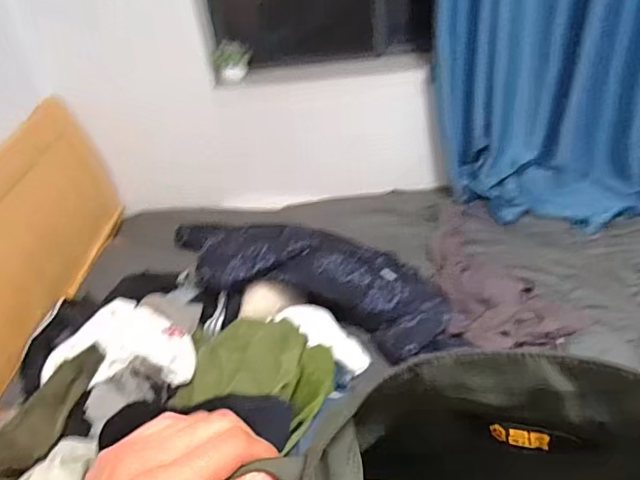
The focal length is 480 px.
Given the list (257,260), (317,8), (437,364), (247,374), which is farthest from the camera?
(317,8)

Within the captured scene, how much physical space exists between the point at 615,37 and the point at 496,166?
0.534 metres

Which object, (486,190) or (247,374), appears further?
(486,190)

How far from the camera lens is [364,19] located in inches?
73.03

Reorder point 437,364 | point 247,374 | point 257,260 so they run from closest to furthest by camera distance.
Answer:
point 437,364
point 247,374
point 257,260

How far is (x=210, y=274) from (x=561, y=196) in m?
1.371

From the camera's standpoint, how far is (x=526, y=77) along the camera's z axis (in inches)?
62.64

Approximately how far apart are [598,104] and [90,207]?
179.1cm

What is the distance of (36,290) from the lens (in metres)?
1.409

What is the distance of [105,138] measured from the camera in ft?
6.286

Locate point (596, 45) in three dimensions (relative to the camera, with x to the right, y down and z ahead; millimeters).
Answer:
(900, -632, 1585)

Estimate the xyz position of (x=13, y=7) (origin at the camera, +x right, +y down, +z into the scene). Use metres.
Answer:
(-0.960, -0.729, 1.504)

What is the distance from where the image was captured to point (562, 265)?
1.544 meters

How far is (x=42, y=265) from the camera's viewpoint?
1443 millimetres

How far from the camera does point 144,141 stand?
2.051 meters

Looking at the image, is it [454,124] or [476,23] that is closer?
[476,23]

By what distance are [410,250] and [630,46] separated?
101.1 centimetres

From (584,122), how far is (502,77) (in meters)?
0.381

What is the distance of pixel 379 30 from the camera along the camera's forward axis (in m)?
1.837

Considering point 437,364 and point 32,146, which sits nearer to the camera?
point 437,364

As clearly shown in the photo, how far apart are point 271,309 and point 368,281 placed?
1.026ft

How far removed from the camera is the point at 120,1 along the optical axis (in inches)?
72.06

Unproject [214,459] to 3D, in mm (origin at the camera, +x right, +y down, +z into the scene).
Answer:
(-51, 107, 235)
